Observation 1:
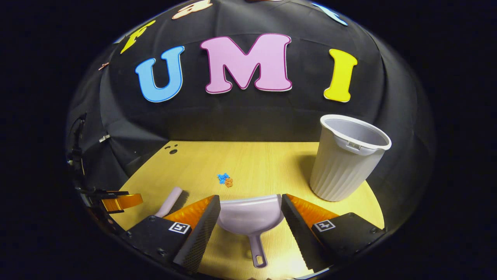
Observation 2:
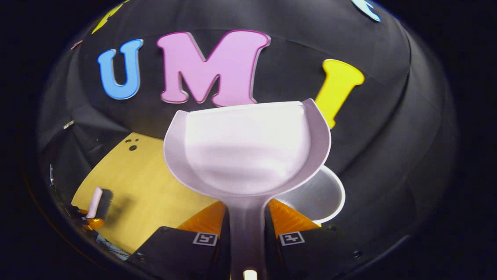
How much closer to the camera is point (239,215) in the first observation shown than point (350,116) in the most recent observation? 4.0 inches
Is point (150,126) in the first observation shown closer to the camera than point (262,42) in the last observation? No
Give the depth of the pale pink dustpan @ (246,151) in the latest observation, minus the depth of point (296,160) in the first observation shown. -13.8 inches
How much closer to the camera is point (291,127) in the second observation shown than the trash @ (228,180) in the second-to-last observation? 9.5 inches
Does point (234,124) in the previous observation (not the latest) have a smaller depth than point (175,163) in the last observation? No
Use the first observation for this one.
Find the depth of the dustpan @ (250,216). 11.2 inches
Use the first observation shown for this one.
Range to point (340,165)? 8.6 inches
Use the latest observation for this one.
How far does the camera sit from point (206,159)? 7.0 inches
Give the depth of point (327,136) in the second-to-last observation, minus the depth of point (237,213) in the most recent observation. 5.4 inches
